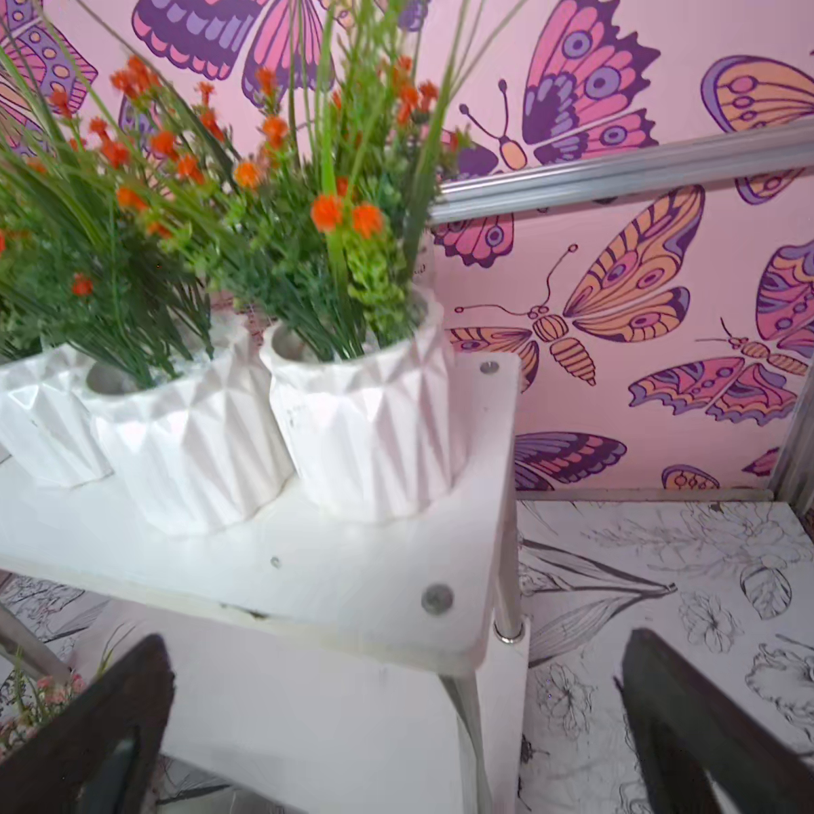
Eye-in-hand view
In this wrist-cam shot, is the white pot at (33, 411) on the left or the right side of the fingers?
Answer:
left
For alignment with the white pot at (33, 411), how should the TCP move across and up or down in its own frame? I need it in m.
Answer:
0.205 m left / 0.033 m down
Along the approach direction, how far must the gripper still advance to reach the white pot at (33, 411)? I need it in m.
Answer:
0.164 m
